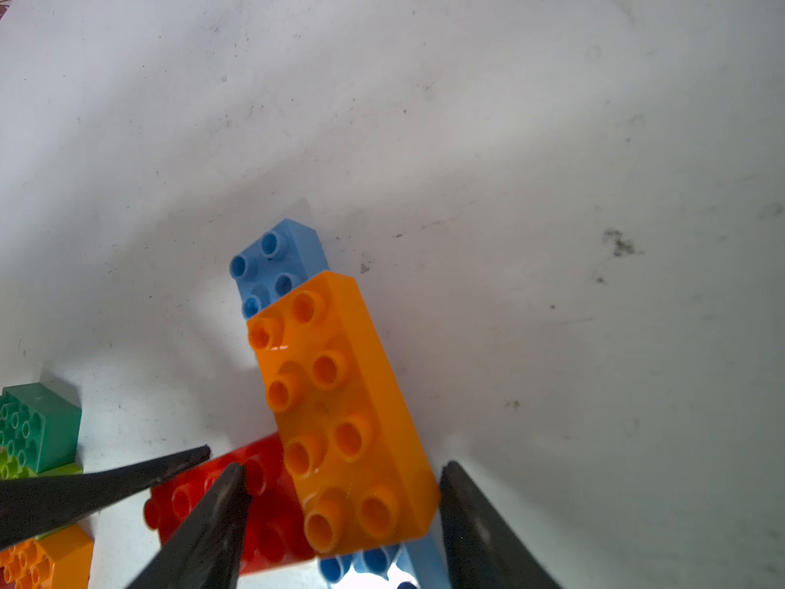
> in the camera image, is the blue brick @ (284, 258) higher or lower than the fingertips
Higher.
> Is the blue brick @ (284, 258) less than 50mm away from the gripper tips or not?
No.
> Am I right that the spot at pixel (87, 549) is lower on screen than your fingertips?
Yes.
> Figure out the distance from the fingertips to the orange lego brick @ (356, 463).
1.8cm.
